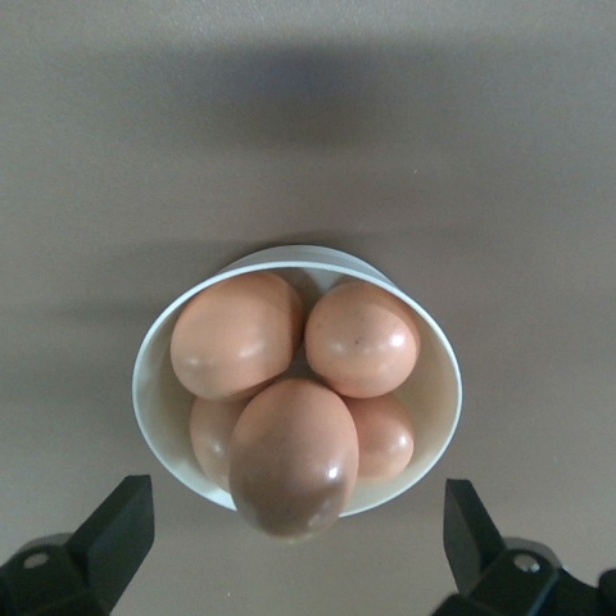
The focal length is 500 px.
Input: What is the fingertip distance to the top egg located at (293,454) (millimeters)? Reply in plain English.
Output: I'd put it at 19 mm.
